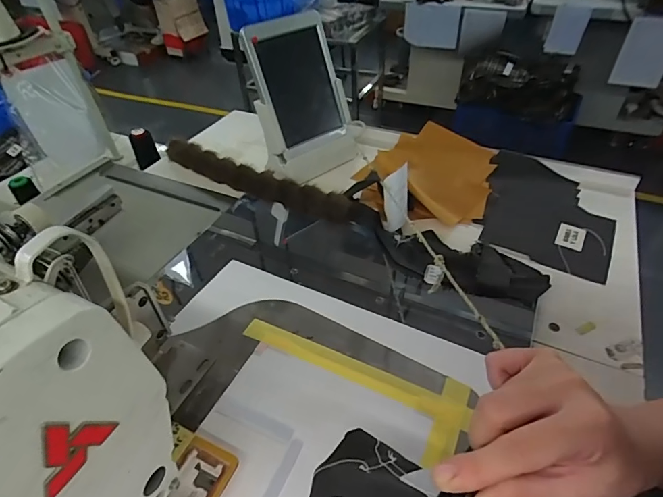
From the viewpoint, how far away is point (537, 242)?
0.595 meters

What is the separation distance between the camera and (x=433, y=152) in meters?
0.771

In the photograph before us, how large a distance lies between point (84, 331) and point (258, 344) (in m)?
0.289

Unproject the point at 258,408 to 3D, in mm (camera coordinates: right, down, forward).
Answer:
(-72, 157, 406)

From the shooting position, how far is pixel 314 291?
0.514 m

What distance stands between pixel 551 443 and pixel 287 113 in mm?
602

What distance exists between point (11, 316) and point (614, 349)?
54.5 centimetres

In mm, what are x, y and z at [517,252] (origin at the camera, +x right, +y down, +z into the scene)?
(259, 6, 575)

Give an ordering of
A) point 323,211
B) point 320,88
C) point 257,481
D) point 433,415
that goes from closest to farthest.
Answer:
point 257,481 < point 433,415 < point 323,211 < point 320,88

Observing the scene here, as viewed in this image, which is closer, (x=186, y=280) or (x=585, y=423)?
(x=585, y=423)

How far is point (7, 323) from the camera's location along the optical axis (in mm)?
166

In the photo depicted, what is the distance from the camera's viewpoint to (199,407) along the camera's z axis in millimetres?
408

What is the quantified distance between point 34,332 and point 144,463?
125 millimetres

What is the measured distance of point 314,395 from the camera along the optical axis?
412 millimetres

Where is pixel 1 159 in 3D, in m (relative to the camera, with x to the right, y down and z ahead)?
(-1.096, -0.297, 1.369)

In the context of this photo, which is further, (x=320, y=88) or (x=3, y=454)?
(x=320, y=88)

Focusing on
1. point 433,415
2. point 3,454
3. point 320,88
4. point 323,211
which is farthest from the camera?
point 320,88

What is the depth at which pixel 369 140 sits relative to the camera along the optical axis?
0.840 m

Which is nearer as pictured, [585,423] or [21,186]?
[585,423]

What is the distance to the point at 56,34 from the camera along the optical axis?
0.817 metres

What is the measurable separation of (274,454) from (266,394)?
0.060 metres

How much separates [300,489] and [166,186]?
21.65 inches

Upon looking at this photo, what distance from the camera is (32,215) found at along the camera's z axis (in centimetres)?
24.5
